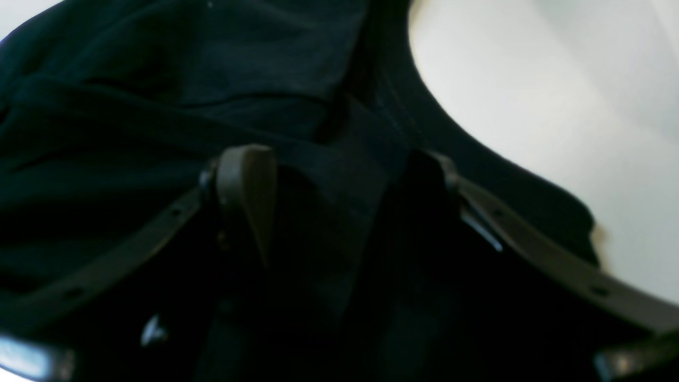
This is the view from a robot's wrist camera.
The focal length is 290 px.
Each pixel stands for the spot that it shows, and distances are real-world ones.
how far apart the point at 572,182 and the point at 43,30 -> Around 10.6 inches.
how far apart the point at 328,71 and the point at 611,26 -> Around 5.9 inches.
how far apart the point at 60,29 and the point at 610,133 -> Around 10.8 inches.
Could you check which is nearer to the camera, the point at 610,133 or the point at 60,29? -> The point at 610,133.
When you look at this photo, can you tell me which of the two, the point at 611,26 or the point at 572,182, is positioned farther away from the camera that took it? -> The point at 611,26.
